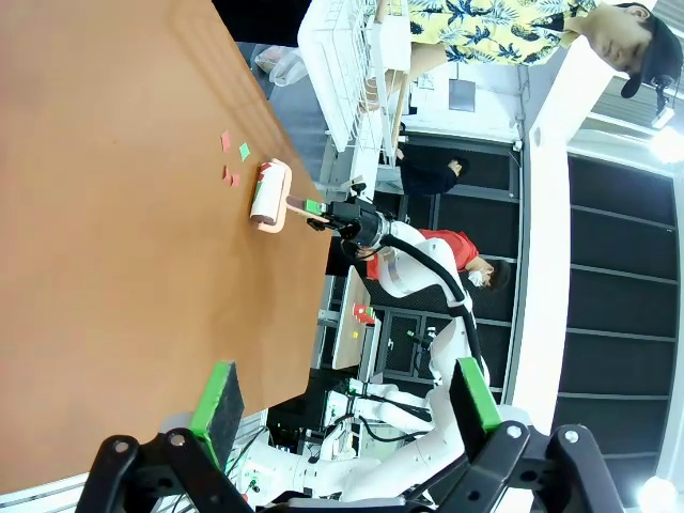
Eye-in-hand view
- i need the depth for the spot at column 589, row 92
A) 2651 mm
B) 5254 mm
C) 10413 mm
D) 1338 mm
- A)
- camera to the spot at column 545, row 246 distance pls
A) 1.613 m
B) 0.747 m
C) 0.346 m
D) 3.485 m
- D)
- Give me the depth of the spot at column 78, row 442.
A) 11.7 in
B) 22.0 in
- A)
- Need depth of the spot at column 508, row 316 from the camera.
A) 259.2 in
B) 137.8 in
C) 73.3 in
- B)
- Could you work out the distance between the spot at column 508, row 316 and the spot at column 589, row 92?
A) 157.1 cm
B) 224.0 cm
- B)
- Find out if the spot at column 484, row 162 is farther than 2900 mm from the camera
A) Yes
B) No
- A)
